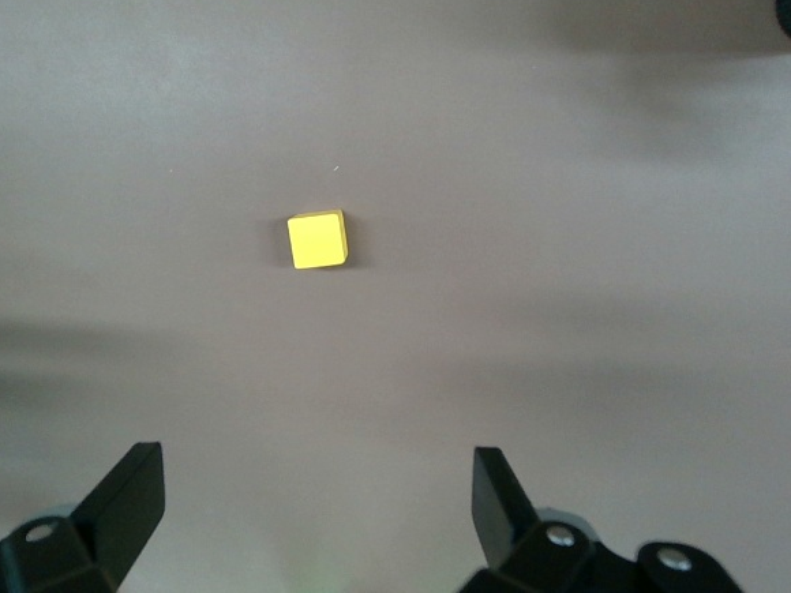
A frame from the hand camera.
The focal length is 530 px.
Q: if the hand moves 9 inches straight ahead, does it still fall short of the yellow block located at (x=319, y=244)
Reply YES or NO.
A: YES.
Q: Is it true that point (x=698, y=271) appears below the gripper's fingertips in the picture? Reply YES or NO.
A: NO.
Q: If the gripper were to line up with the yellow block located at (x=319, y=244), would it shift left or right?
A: Left.
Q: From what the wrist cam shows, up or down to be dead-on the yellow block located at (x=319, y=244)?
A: Up.
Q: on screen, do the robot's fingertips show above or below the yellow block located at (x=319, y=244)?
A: Below.
